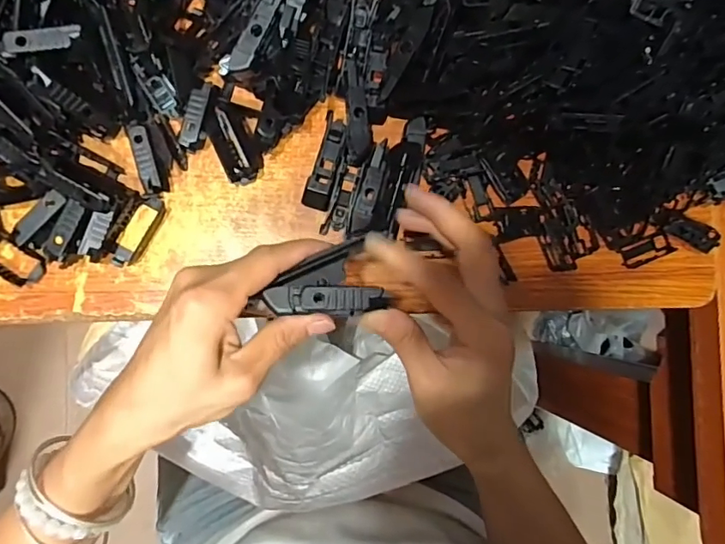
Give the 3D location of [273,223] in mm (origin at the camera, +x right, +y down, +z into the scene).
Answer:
(-62, -34, 355)

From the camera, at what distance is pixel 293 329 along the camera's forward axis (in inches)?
10.07

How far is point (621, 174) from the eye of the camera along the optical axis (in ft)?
1.159

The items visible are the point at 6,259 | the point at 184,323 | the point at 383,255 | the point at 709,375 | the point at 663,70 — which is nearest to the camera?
the point at 184,323

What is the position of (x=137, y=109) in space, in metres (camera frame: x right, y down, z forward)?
(-0.146, -0.106, 0.331)

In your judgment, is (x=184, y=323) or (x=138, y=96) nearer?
(x=184, y=323)

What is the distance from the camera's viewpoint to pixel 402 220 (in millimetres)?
292

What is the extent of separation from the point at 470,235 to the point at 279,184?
151mm

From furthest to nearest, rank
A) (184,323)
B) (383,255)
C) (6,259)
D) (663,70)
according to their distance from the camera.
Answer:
(6,259) → (663,70) → (383,255) → (184,323)

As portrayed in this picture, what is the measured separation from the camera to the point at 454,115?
0.335 m

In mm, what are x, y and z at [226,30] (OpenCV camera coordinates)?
(-88, -156, 328)

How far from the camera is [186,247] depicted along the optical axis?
0.350 meters

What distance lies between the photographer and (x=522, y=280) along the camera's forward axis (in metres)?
0.370

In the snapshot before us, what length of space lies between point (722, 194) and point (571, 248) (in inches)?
4.19

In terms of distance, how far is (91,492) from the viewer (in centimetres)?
25.7

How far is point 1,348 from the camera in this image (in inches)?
34.75

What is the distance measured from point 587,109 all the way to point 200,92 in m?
0.247

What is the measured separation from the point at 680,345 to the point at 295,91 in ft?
1.222

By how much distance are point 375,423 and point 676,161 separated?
0.286m

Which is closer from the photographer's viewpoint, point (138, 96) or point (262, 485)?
point (138, 96)

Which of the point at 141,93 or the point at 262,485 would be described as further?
the point at 262,485

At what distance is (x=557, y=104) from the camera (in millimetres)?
322

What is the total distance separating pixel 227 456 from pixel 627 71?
37.3cm
